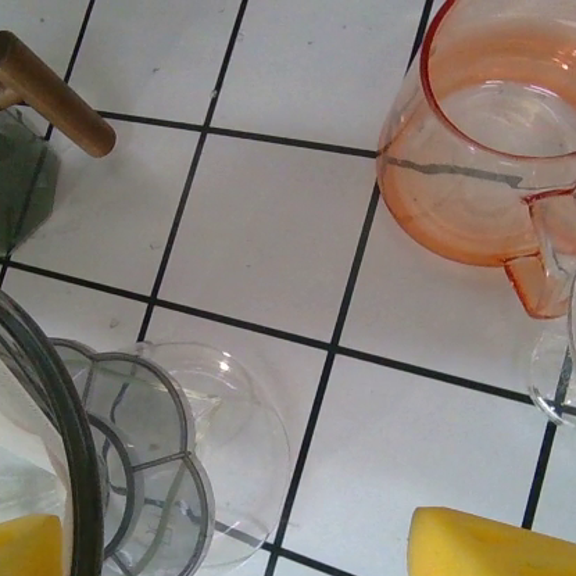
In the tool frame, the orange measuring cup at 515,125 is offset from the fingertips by 13.6 cm right, 4.8 cm up and 20.8 cm forward.
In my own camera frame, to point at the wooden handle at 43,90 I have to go up.
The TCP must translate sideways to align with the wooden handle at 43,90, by 8.5 cm left.
